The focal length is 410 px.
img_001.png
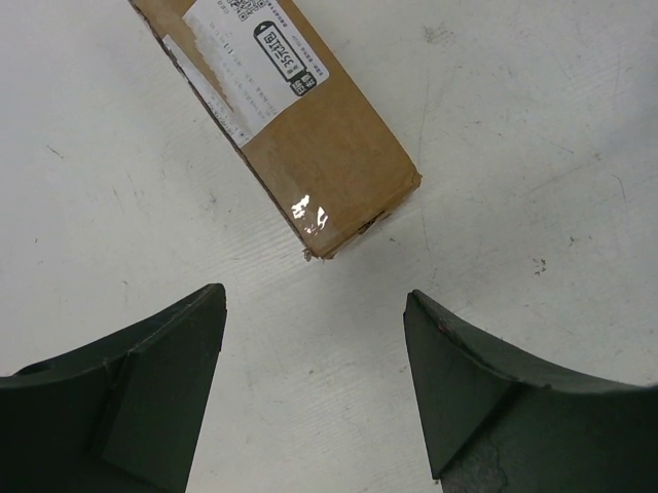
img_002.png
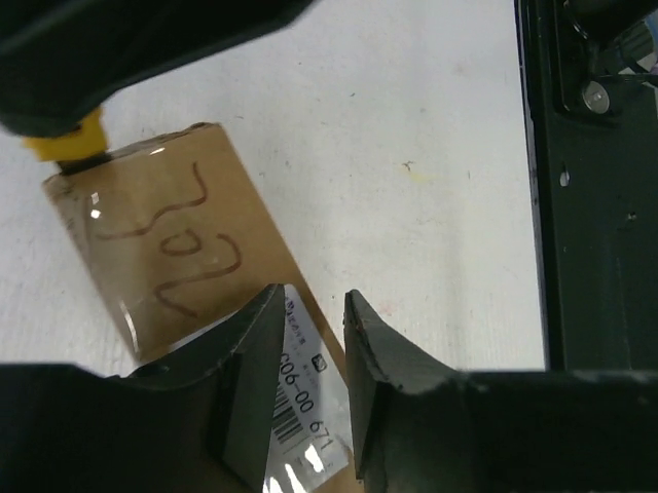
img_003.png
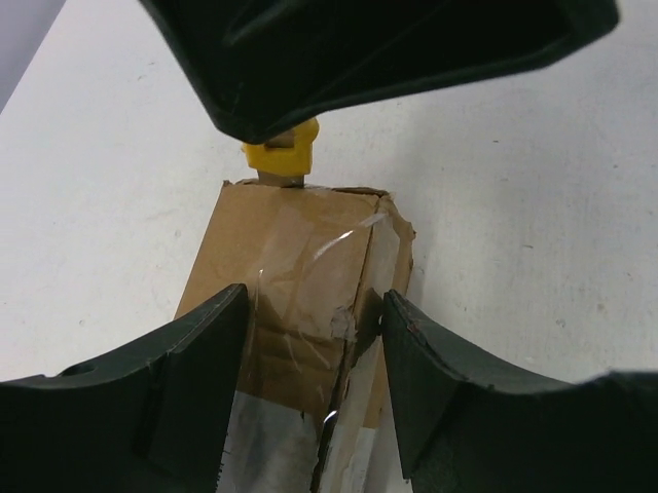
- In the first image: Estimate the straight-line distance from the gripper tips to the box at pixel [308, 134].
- 9.7 centimetres
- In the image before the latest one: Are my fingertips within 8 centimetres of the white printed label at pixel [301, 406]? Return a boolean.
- true
